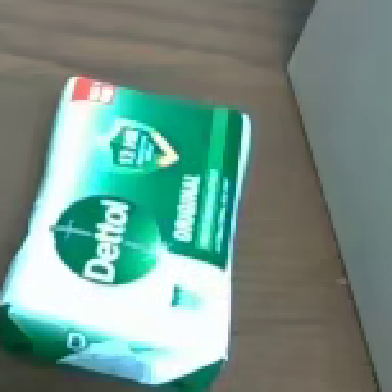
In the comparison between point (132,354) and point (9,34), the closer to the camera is point (132,354).
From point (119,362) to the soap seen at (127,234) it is 33 mm.
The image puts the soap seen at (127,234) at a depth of 214 mm.
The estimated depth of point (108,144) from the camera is 233 mm.
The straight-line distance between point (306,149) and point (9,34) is 110 mm.
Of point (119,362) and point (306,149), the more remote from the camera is point (306,149).
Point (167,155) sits 235 mm from the camera.
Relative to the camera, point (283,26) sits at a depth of 333 mm.
